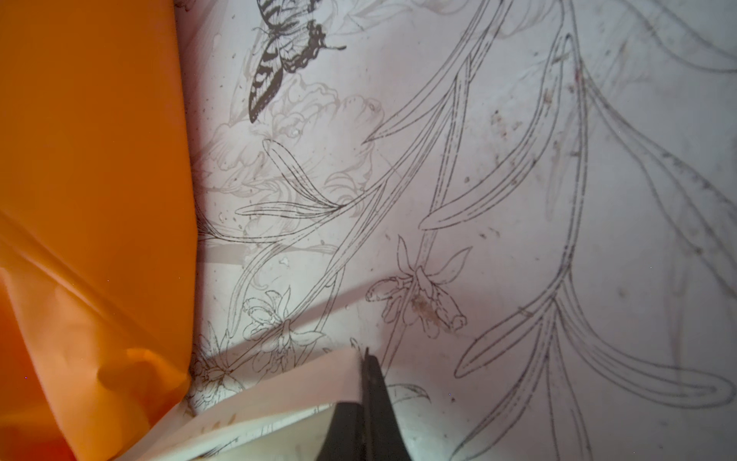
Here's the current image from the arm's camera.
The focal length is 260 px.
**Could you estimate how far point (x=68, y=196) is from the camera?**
10.7 cm

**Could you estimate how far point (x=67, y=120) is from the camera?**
10.9 cm

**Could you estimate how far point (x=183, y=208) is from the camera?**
15.7 cm

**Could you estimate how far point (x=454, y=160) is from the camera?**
10.2 cm

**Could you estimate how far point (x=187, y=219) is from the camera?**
15.8 cm

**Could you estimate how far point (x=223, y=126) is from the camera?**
16.2 cm

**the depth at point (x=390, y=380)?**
10.8 cm

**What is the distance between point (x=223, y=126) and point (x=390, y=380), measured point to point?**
16.3 cm

